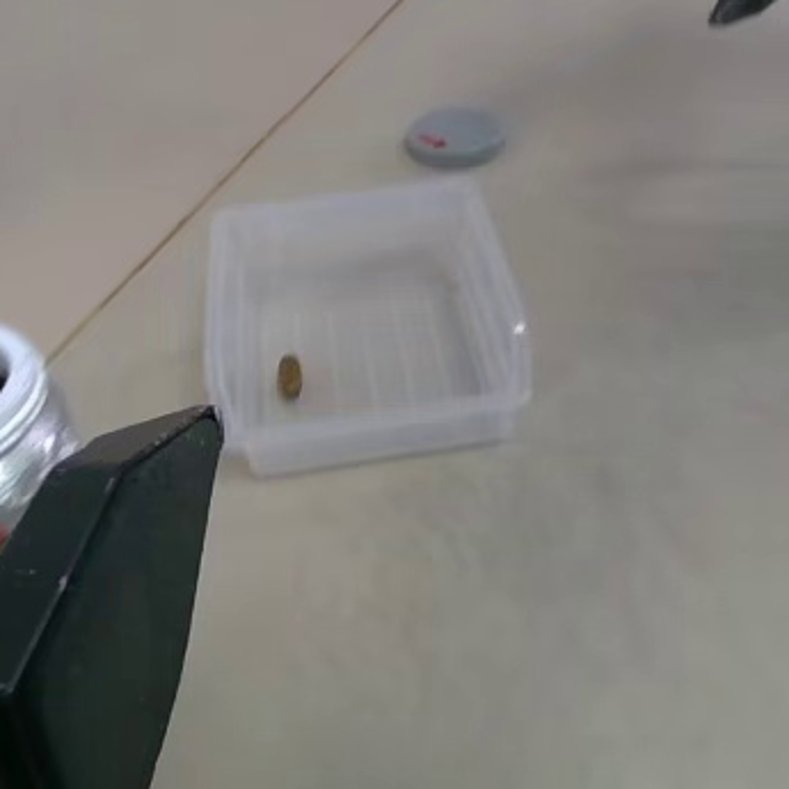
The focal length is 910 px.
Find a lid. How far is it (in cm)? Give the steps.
Location: (456, 140)
Opposite edges: (403, 142), (503, 132)
Size in pixels = sqrt((503 - 403)^2 + (142 - 132)^2) = 100 px
Physical size ≈ 5.1 cm
Depth = focal length * physical size / size in pixels = 910 * 5.1 / 100 = 46.4 cm
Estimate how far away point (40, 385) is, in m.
0.209
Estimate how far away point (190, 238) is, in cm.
40.6
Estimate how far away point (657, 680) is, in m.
0.237
